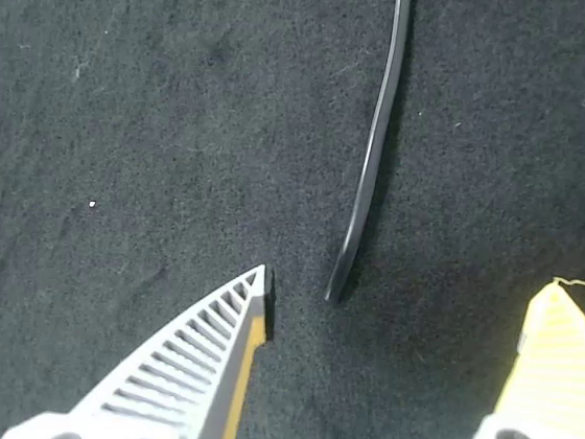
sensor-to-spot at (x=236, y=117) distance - 0.157 meters
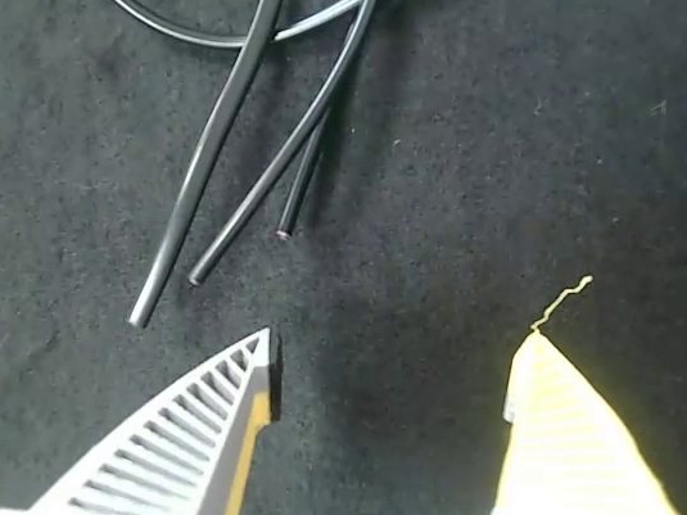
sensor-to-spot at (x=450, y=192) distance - 0.136 meters
